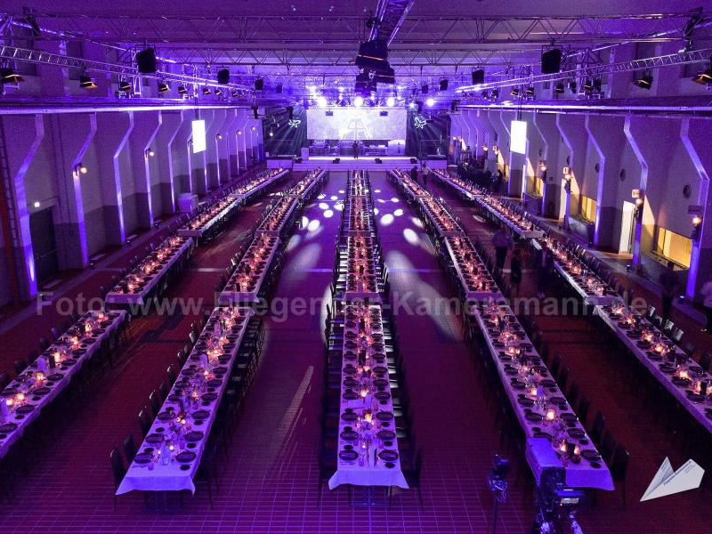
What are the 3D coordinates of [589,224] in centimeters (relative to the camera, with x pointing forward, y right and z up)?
(1908, 748, 135)

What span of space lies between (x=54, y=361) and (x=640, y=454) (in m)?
8.44

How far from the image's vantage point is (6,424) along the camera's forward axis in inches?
286

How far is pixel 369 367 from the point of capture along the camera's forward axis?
8.65 metres

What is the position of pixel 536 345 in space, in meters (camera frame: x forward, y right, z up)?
(9.94, 3.00, -1.31)

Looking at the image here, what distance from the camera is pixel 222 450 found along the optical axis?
312 inches

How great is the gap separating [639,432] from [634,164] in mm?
10916

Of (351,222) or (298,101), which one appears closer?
(351,222)

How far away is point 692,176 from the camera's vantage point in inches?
559

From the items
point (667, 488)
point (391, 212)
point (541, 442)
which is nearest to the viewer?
point (541, 442)

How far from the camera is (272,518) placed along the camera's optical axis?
6668 millimetres

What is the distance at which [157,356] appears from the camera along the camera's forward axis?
10872mm

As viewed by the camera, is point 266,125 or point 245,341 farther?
point 266,125

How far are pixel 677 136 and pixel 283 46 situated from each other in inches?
425

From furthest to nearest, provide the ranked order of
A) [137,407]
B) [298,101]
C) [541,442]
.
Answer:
[298,101] > [137,407] > [541,442]

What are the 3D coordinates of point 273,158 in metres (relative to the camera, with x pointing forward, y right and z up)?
(42.42, -5.82, 7.64)

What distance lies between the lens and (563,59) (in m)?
16.6

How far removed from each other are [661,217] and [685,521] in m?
10.9

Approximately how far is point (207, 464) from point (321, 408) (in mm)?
1714

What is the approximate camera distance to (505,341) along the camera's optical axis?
9.60m

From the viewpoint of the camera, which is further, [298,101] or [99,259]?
[298,101]

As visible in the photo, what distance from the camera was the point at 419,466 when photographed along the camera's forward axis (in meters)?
6.76

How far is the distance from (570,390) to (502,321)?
2228 mm
